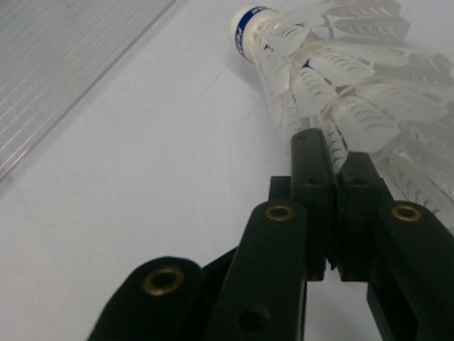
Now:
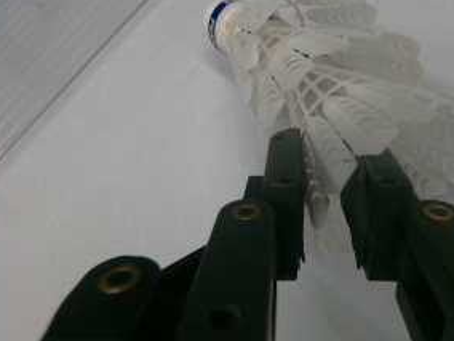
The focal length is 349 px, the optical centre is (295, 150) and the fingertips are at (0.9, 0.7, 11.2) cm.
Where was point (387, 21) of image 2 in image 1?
[419, 31]
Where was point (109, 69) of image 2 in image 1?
[133, 71]
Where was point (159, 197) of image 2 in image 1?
[180, 202]
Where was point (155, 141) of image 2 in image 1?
[178, 145]
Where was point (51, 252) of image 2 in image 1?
[72, 252]
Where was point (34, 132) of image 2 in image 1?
[58, 131]
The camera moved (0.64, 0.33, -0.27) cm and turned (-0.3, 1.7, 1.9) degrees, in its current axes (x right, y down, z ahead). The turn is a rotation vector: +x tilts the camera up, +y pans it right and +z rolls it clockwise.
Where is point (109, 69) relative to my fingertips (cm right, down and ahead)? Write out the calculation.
In image 1: (133, 71)
Lens distortion: small
Corrected for the turn = (133, 71) rotated by (0.3, -1.7, -1.9) degrees = (117, 74)
Disparity in x = 117 - 109 = 8 px, too small to triangulate
Depth by eye ~ 19.7 cm
Right of the camera = (x - centre x) * depth / focal length = (109 - 295) * 19.7 / 349 = -10.5 cm
Down from the camera = (y - centre y) * depth / focal length = (69 - 150) * 19.7 / 349 = -4.6 cm
From the fingertips = (right, down, depth) - fingertips = (-10.5, -4.6, 19.7) - (0.9, 0.7, 11.2) = (-11.4, -5.3, 8.5) cm
Would closing now pinch that exact spot? no
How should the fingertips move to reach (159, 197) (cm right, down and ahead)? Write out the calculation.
In image 1: (180, 202)
Lens distortion: small, but the shift is too small to rely on once the turn is undone
Depth by eye ~ 15.8 cm
Right of the camera = (x - centre x) * depth / focal length = (159 - 295) * 15.8 / 349 = -6.2 cm
Down from the camera = (y - centre y) * depth / focal length = (197 - 150) * 15.8 / 349 = 2.1 cm
From the fingertips = (right, down, depth) - fingertips = (-6.2, 2.1, 15.8) - (0.9, 0.7, 11.2) = (-7.1, 1.4, 4.6) cm
Would closing now pinch that exact spot? no
